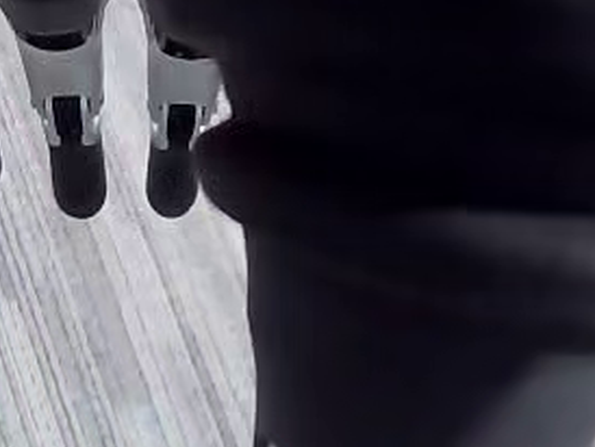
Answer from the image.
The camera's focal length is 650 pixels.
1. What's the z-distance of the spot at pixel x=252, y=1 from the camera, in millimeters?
Approx. 63 mm.
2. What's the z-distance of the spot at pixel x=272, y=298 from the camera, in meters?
Approx. 0.066 m.
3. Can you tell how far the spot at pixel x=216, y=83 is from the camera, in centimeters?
Approx. 14.1 cm.
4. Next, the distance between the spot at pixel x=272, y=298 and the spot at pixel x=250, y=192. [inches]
Approx. 0.4 in.
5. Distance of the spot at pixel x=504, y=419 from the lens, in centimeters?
Approx. 6.3 cm.
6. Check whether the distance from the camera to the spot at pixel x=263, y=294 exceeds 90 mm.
No.
